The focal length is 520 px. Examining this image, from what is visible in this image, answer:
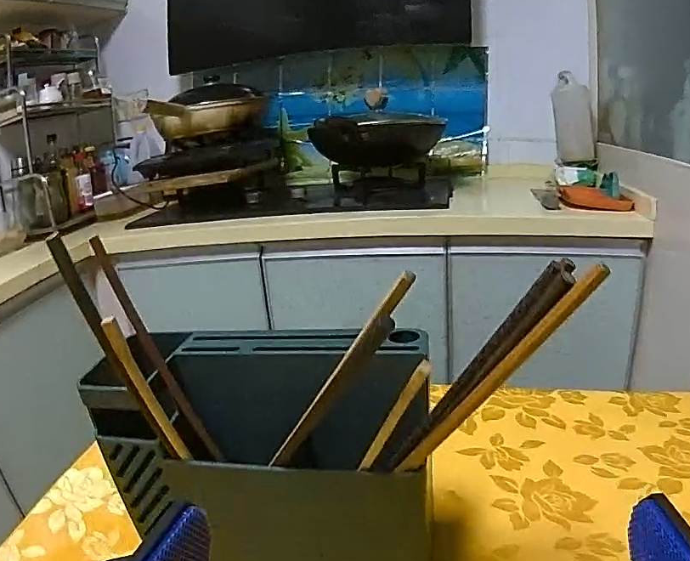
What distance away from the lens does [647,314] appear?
0.875 meters

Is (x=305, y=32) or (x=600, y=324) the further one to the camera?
(x=305, y=32)

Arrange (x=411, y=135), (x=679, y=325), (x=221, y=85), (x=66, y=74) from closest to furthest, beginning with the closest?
(x=679, y=325)
(x=411, y=135)
(x=221, y=85)
(x=66, y=74)

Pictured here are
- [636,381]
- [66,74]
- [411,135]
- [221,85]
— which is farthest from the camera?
[66,74]

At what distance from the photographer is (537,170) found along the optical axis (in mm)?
1394

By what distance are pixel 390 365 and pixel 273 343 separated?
7.3 cm

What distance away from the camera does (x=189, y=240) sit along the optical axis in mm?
1057

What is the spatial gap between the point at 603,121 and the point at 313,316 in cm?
91.0

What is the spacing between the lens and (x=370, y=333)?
0.214 m

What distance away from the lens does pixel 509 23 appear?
1.288 m

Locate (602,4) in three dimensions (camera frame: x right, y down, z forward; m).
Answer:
(0.639, -0.765, 1.131)

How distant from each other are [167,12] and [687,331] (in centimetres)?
151.2

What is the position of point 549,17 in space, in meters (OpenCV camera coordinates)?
(0.533, -0.760, 1.257)

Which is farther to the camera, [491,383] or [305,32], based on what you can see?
[305,32]

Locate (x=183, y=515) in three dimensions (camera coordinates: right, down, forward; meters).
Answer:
(-0.036, 0.048, 0.100)

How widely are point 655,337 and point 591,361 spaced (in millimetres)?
166

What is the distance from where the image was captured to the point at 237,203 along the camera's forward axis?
1.209 m

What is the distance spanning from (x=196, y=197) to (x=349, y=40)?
561mm

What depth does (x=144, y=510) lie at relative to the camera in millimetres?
311

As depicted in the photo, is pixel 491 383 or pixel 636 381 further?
pixel 636 381

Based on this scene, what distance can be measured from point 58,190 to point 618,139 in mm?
1424

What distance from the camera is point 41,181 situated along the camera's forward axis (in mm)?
1193

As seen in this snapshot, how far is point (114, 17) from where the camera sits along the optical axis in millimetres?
1478
